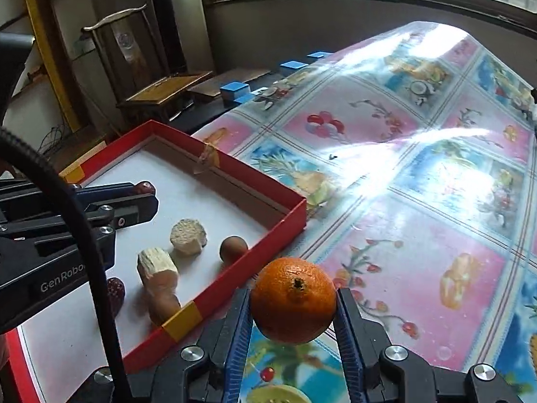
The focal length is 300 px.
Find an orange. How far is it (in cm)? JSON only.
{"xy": [293, 299], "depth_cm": 10.1}
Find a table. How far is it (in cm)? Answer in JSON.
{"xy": [406, 227], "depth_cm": 23.3}
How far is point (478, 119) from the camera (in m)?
0.343
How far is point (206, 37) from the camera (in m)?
1.636
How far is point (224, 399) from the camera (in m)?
0.064
